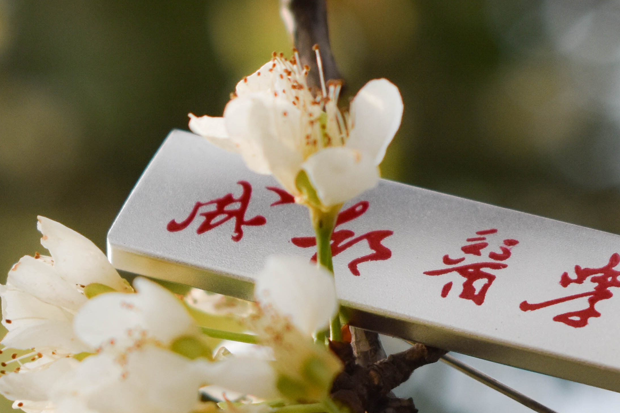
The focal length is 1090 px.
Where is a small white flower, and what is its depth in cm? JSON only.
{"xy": [306, 130], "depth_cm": 7.6}
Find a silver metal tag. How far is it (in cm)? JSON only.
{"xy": [485, 280], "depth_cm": 8.0}
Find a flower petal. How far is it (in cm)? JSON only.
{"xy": [133, 318], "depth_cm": 6.8}
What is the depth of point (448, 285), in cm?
8.0
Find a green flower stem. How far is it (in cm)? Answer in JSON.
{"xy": [326, 256], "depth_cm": 7.6}
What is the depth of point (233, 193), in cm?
8.7
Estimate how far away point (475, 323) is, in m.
0.077
